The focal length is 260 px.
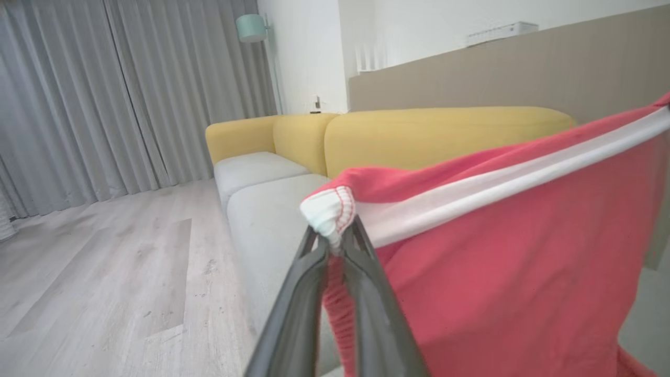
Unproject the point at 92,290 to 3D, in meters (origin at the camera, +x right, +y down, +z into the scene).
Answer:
(-1.229, 0.457, 1.230)

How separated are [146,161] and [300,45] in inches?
86.97

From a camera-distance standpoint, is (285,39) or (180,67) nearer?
(285,39)

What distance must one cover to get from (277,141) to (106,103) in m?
1.94

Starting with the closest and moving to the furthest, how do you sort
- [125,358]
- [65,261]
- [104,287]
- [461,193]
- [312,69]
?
[461,193] < [125,358] < [104,287] < [65,261] < [312,69]

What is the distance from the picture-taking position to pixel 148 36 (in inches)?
102.42

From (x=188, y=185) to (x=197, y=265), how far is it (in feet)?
6.53

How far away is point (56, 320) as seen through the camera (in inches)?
41.08

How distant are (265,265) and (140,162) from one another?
3.08 m

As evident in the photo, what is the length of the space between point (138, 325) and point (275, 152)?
6.243ft

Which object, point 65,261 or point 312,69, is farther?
point 312,69

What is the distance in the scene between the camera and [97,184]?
2.75m

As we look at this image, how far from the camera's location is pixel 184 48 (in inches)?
109.61

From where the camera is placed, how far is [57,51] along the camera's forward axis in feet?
7.56

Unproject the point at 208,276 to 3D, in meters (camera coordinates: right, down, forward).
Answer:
(-0.629, 0.380, 1.251)

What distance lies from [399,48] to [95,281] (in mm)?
2193

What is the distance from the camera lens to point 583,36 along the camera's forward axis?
0.63 meters

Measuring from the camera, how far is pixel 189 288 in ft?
3.88

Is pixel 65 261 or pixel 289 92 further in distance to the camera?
pixel 289 92

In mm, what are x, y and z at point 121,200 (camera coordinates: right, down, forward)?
(-2343, 9, 2712)

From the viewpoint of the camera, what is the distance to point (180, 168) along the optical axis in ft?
10.18

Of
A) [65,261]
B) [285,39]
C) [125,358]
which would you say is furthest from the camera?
[285,39]

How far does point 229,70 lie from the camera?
3050mm
